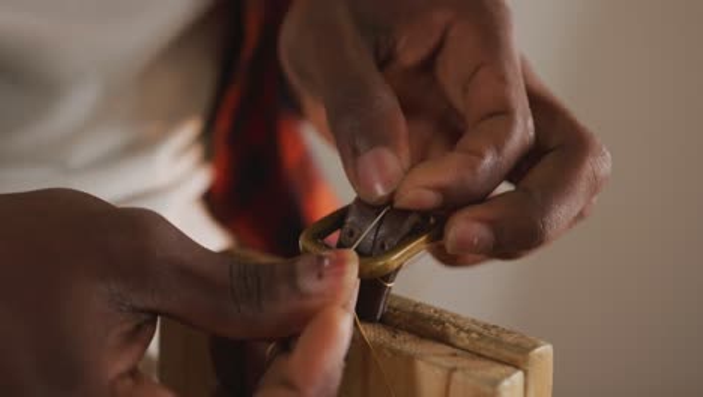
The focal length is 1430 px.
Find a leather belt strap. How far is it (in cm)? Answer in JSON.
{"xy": [376, 247], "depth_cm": 44.7}
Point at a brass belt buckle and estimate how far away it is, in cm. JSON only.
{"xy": [374, 262], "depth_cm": 43.3}
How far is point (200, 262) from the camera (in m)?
0.402
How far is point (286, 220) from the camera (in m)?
0.632
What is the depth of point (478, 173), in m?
0.485
